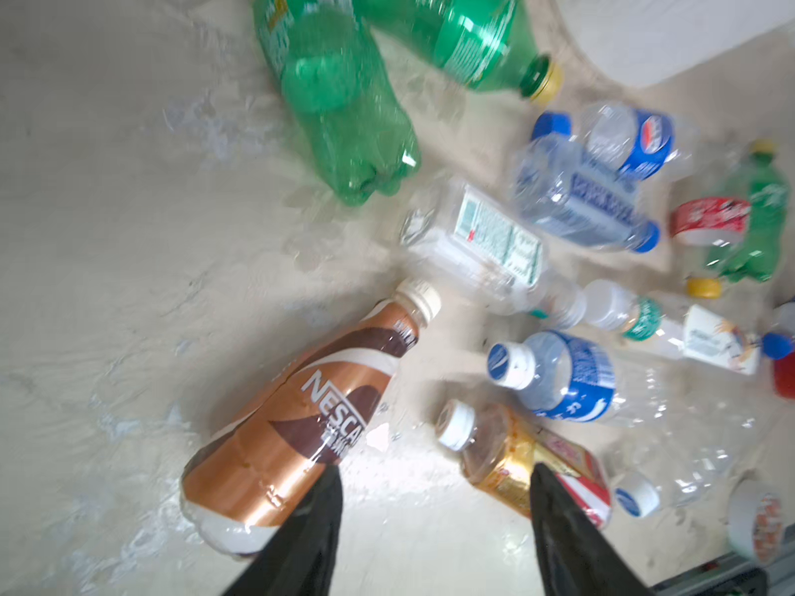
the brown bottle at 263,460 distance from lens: 155mm
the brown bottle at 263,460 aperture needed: 53mm
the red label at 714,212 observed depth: 341mm
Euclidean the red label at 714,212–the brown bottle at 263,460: 436mm
